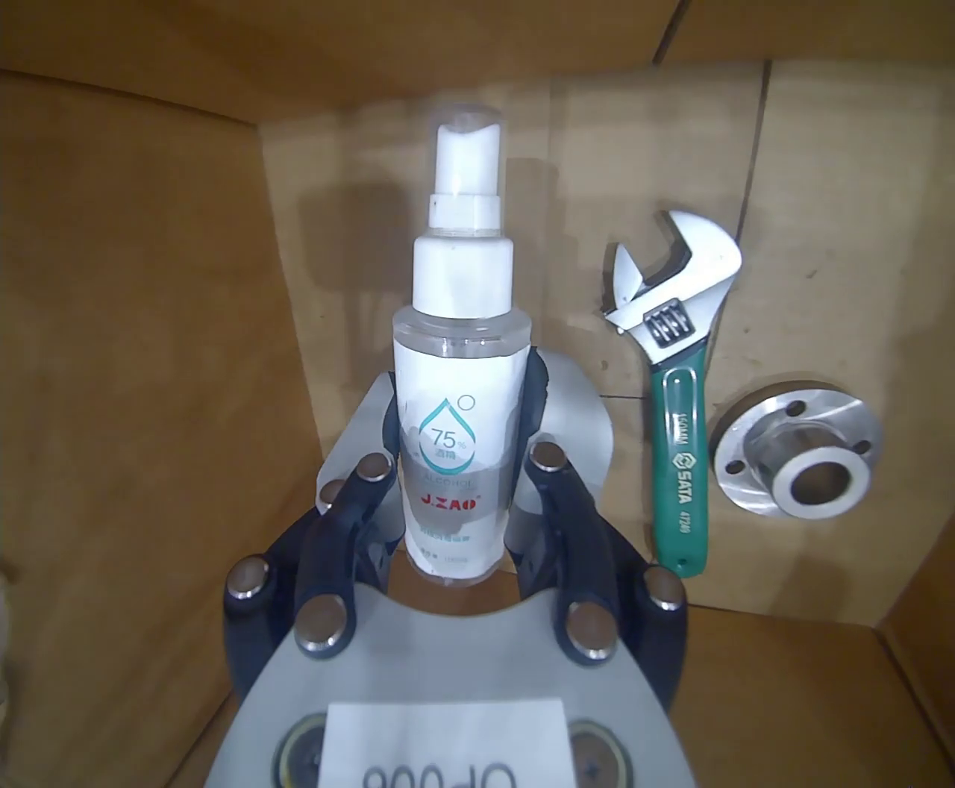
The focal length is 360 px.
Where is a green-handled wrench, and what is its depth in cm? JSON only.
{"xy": [675, 418], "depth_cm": 12.9}
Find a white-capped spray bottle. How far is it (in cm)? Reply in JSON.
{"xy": [459, 357], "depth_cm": 9.4}
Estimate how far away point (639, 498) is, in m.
0.156
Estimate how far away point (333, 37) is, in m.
0.078
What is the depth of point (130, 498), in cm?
10.5
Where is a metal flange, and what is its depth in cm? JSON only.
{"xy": [798, 459], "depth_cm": 10.9}
